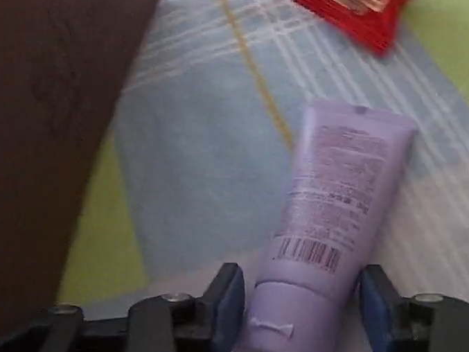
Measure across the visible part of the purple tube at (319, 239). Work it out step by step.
Physical span ≈ 2.8 cm
Endpoints: (280, 227), (369, 256)
Span in the image = sqrt((369 - 280)^2 + (256 - 227)^2) = 94 px
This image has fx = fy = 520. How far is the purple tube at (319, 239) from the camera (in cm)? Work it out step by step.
Depth = focal length * physical span / span in the image = 520 * 2.8 / 94 = 15.5 cm
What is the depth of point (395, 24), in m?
0.24
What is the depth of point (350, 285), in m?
0.14
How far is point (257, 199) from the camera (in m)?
0.20
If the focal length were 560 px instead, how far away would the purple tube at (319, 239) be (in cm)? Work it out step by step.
Depth = focal length * physical span / span in the image = 560 * 2.8 / 94 = 16.7 cm
